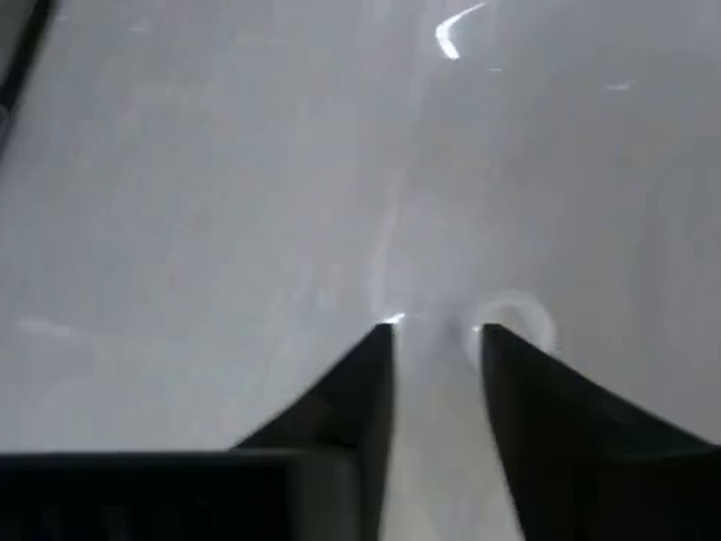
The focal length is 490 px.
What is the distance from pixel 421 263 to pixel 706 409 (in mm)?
145

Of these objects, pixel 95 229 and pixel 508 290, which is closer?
pixel 508 290

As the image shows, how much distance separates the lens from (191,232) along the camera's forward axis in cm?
26.3

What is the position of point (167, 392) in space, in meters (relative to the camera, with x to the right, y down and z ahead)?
(-0.094, 0.060, 0.248)

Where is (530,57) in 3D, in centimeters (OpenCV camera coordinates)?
(9.0, -11.3, 25.2)

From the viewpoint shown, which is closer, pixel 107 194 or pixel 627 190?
pixel 627 190

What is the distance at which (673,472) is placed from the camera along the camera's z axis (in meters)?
0.043

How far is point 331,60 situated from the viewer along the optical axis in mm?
271

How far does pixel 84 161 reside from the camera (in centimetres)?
28.3

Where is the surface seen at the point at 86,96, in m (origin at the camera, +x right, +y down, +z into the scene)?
(-0.156, -0.099, 0.292)

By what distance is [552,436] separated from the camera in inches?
2.67

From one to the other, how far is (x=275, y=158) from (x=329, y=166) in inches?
1.17

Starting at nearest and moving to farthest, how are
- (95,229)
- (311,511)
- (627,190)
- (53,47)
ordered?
1. (311,511)
2. (627,190)
3. (95,229)
4. (53,47)

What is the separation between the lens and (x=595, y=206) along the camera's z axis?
0.758 ft

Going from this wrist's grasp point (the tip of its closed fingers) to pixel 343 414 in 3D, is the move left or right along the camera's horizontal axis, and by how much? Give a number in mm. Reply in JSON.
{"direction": "left", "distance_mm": 22}

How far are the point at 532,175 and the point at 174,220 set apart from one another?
186 millimetres

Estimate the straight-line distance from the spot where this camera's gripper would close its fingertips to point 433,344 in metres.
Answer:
0.125

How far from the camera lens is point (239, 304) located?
0.823 ft

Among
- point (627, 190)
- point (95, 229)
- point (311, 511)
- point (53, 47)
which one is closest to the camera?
point (311, 511)

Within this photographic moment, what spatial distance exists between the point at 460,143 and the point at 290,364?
140mm

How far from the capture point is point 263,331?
246mm

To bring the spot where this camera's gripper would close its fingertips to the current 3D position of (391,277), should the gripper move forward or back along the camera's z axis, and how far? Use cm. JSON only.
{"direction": "forward", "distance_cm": 13.3}

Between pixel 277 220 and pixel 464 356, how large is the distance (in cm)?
11.7

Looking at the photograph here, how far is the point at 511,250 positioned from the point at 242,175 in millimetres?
145

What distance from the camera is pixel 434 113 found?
0.835 ft

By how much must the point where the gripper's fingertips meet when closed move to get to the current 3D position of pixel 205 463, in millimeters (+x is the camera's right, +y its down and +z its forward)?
(-31, -5, -72)
